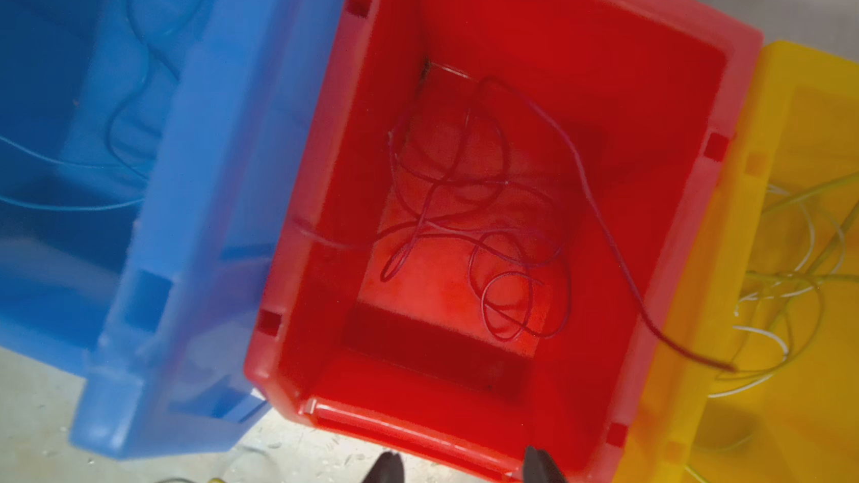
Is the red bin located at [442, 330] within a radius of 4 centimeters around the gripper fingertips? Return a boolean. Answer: false
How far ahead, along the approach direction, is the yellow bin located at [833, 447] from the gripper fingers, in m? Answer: about 0.04 meters
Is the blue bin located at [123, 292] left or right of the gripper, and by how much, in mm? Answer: 66 millimeters to the left
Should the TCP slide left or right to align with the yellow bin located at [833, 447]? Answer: right
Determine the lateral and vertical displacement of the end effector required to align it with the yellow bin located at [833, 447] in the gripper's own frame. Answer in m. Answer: 0.16 meters to the right, then 0.05 meters down
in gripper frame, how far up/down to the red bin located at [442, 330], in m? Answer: 0.02 meters down
